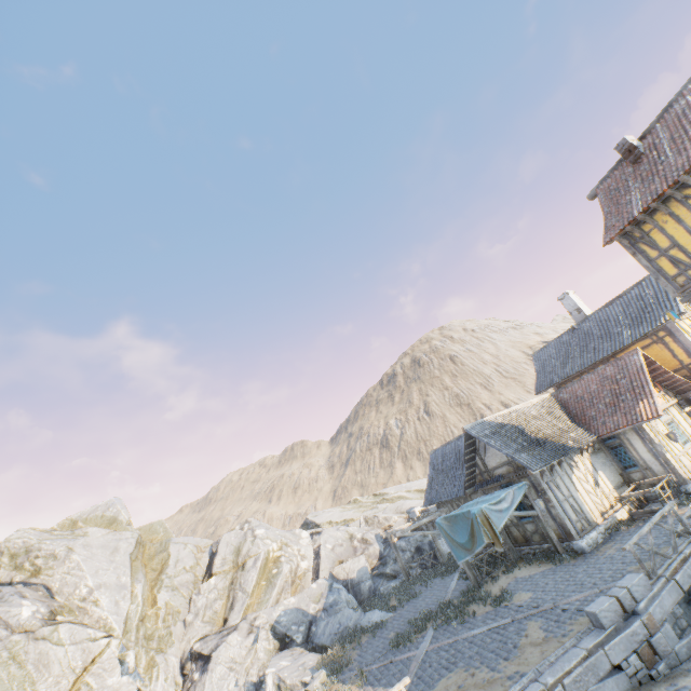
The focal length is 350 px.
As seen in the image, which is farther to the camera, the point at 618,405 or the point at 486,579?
the point at 618,405

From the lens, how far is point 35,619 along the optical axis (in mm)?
16594

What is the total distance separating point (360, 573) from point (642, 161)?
2643 centimetres

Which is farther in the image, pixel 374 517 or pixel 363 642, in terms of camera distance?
pixel 374 517

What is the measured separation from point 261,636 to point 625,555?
682 inches

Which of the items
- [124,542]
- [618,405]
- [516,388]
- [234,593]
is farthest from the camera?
[516,388]

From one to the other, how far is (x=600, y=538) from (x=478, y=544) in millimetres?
5195

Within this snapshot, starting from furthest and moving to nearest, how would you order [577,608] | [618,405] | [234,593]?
1. [234,593]
2. [618,405]
3. [577,608]

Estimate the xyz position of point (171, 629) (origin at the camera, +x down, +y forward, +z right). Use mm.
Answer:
(15890, 19297, -9739)

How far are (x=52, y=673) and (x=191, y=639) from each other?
6046mm

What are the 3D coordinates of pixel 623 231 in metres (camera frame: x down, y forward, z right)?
(-4.33, 13.15, 10.58)

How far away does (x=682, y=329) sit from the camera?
61.0 feet

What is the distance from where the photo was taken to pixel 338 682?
12.5 metres

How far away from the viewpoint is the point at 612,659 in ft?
26.7

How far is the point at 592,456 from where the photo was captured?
1730 cm

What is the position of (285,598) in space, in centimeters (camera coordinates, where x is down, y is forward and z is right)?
(1518, 2072, -359)

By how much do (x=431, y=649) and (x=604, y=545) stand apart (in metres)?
8.03

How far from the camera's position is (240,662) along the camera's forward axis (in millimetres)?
17047

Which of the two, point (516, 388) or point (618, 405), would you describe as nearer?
point (618, 405)

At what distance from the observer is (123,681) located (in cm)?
1623

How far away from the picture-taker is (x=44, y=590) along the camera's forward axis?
61.2ft

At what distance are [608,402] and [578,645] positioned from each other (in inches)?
509

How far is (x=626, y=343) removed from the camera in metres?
20.3
